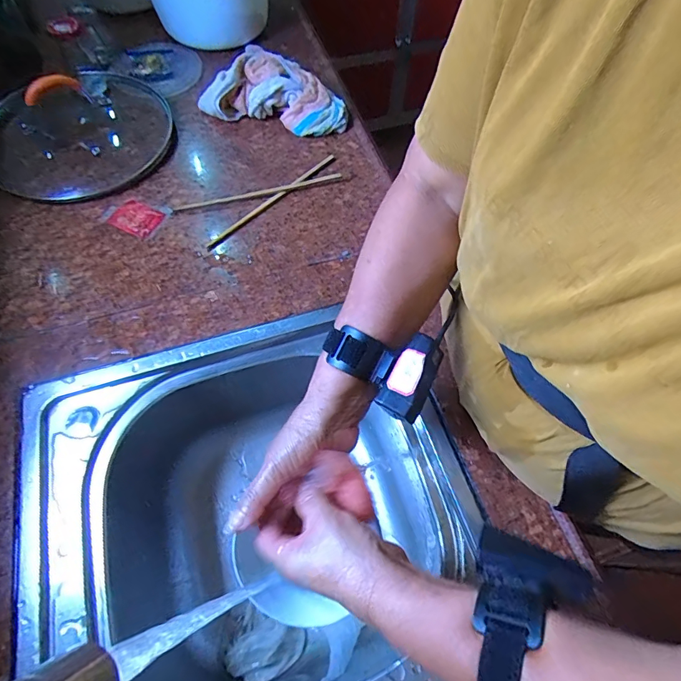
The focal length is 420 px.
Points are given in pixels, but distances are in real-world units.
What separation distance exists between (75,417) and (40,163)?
39.9 centimetres

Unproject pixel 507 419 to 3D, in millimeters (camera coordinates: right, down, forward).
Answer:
(128, 61, 317)

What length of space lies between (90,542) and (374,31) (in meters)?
1.528

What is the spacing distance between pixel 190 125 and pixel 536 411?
65.0 centimetres

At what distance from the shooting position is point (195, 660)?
48.4 cm

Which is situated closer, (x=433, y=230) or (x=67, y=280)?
(x=433, y=230)

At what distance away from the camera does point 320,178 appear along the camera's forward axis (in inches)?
23.83

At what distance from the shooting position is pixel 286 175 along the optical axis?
614mm

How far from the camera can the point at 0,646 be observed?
1.176 ft

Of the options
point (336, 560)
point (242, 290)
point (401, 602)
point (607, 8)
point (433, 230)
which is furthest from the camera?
point (242, 290)

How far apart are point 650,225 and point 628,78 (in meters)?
0.059

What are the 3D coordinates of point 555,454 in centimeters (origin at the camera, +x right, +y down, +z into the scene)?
(15.4, 8.1, 29.4)

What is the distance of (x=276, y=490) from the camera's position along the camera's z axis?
0.340 m

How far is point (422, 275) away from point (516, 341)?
11.0 cm

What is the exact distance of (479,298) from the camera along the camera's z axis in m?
0.276

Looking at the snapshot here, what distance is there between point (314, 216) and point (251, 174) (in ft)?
0.399

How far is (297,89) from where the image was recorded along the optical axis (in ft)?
2.108

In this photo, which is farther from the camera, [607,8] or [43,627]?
[43,627]

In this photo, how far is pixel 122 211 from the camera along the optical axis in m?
0.577

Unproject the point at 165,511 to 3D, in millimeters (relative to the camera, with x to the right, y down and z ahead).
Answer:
(-224, 220, 548)

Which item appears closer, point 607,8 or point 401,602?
point 607,8

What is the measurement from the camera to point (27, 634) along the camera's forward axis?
0.358 meters

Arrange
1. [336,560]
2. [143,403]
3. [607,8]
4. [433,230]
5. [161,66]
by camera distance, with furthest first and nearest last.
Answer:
[161,66] → [143,403] → [433,230] → [336,560] → [607,8]
